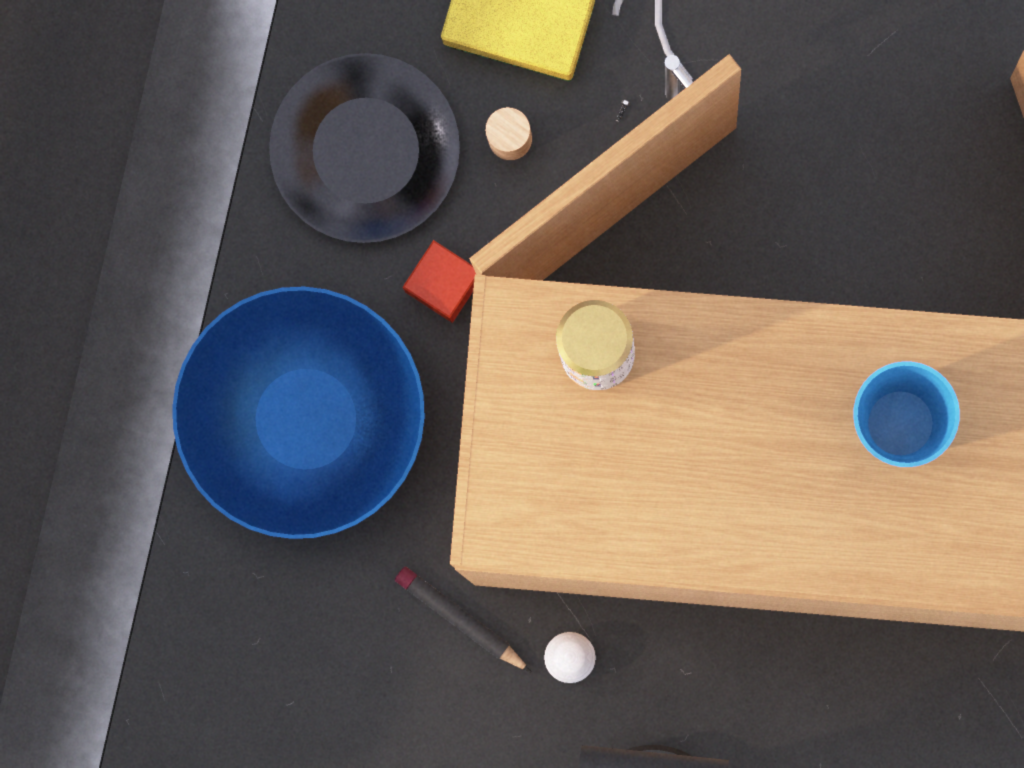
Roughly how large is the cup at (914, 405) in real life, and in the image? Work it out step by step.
Actual span ≈ 7.7 cm
Edges: (869, 451), (943, 377)
Span in pixels = √((943 - 869)² + (451 - 377)²) = 105 px
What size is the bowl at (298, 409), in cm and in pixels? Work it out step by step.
Actual span ≈ 19.4 cm
Edges: (298, 287), (298, 537)
Span in pixels = 537 - 287 = 250 px
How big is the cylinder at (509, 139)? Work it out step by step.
Actual span ≈ 4.1 cm
Edges: (509, 108), (509, 159)
Span in pixels = 159 - 108 = 51 px
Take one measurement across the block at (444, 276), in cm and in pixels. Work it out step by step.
Actual span ≈ 4.5 cm
Edges: (427, 305), (458, 256)
Span in pixels = √((458 - 427)² + (305 - 256)²) = 58 px
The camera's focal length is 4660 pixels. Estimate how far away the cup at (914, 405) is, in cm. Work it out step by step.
Depth = focal length × actual span / span in pixels = 4660 × 7.7 / 105 = 341.7 cm
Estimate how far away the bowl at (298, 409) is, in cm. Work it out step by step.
Depth = focal length × actual span / span in pixels = 4660 × 19.4 / 250 = 361.6 cm
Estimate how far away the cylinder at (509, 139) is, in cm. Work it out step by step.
Depth = focal length × actual span / span in pixels = 4660 × 4.1 / 51 = 374.6 cm
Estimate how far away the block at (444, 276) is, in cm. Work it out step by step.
Depth = focal length × actual span / span in pixels = 4660 × 4.5 / 58 = 361.6 cm
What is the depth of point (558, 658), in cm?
361.6
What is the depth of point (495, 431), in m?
3.345
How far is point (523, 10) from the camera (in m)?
3.657
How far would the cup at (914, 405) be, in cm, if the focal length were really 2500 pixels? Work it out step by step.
Depth = focal length × actual span / span in pixels = 2500 × 7.7 / 105 = 183.3 cm
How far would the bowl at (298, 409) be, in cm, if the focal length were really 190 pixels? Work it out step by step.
Depth = focal length × actual span / span in pixels = 190 × 19.4 / 250 = 14.7 cm
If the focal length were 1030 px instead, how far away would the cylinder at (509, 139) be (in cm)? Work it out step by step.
Depth = focal length × actual span / span in pixels = 1030 × 4.1 / 51 = 82.8 cm
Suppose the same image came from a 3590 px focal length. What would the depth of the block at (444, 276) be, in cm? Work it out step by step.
Depth = focal length × actual span / span in pixels = 3590 × 4.5 / 58 = 278.5 cm
